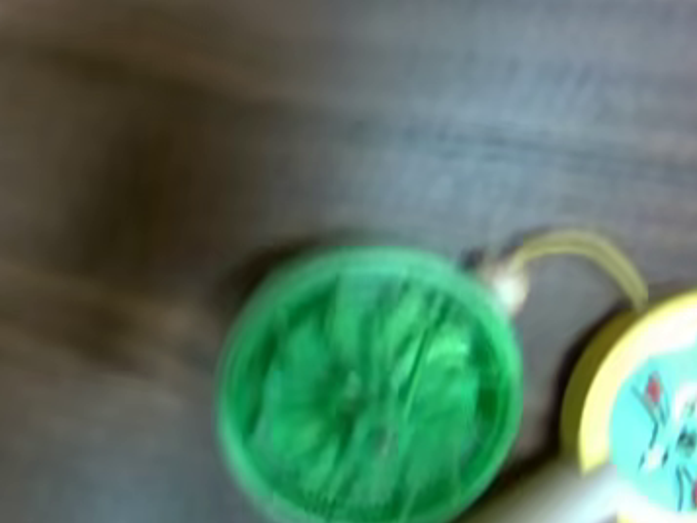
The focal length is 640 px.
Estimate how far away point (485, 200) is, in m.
0.119
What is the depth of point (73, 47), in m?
0.113
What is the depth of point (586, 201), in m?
0.119
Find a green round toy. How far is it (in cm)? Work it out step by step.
Pixel: (371, 387)
Edge pixels: (219, 397), (520, 397)
Apparent size = 520 - 219 = 301 px
True size ≈ 5.0 cm
Distance = focal length × true size / apparent size = 640 × 5.0 / 301 = 10.6 cm
